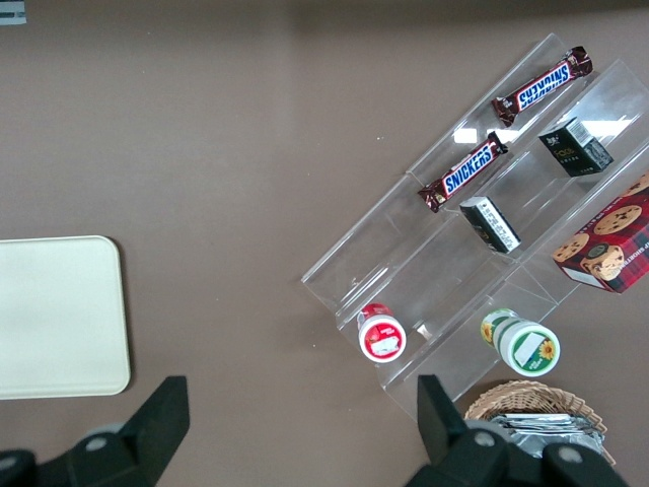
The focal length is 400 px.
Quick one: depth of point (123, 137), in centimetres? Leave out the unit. 60.4
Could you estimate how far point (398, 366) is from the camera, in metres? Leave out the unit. 0.554
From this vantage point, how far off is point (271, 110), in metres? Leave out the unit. 0.599
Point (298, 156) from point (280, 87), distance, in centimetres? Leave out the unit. 10.4
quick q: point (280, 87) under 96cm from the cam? Yes.
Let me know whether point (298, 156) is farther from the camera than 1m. No.
